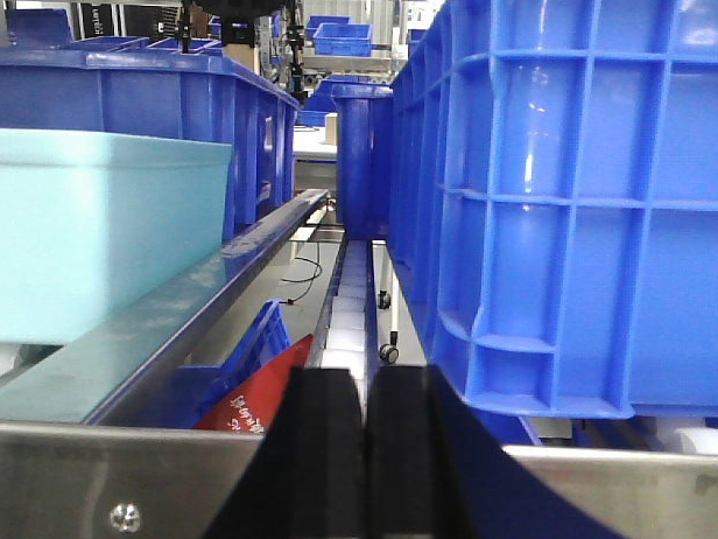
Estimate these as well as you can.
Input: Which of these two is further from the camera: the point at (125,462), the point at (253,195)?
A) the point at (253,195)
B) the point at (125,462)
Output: A
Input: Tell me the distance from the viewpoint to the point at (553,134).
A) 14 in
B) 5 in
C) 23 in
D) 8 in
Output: D
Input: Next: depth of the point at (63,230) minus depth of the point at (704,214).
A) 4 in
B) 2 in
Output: B
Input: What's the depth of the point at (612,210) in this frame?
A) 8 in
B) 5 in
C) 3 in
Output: A
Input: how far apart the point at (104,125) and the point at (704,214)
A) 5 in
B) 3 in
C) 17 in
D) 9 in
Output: C
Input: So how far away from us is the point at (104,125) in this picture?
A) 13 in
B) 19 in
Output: B
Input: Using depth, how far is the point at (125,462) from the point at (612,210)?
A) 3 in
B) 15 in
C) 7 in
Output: C
